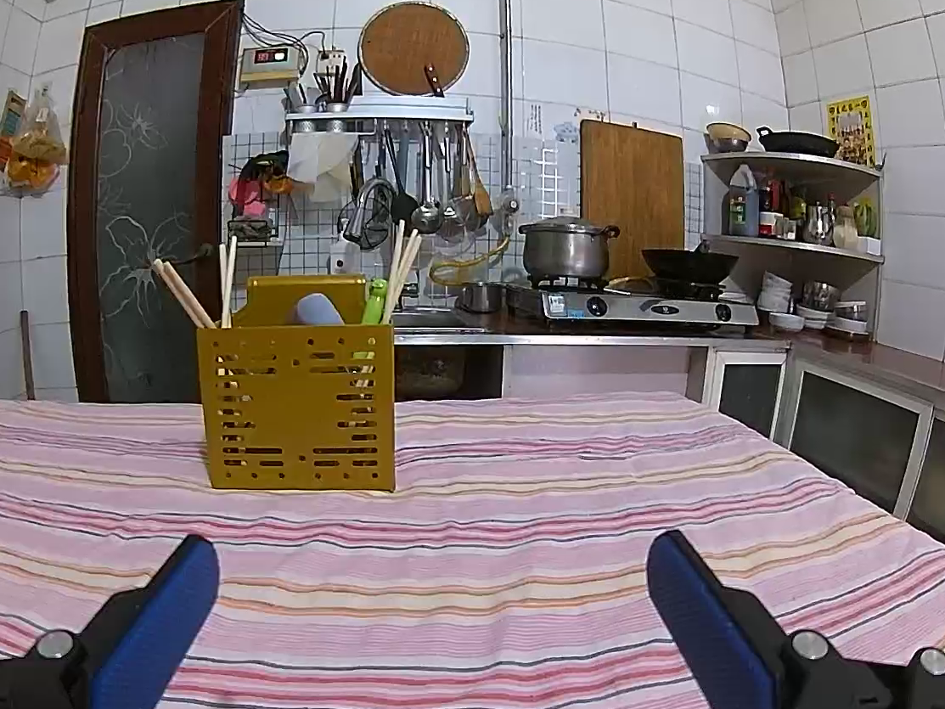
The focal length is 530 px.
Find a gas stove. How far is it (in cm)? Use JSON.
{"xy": [641, 311], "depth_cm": 128.6}
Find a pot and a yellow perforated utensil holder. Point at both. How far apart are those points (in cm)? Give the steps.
Pot: pixel (569, 247), depth ≈ 132.6 cm
Yellow perforated utensil holder: pixel (299, 407), depth ≈ 38.6 cm
Gap across the image ≈ 60.1 cm
Depth gap = 132.6 - 38.6 = 94.0 cm
Distance = √(gap across the image² + depth gap²) = √(60.1² + 94.0²) = 111.6 cm
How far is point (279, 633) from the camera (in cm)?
23.0
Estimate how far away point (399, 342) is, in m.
1.150
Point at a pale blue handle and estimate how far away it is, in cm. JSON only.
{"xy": [318, 311], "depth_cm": 38.1}
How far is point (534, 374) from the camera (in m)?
1.244
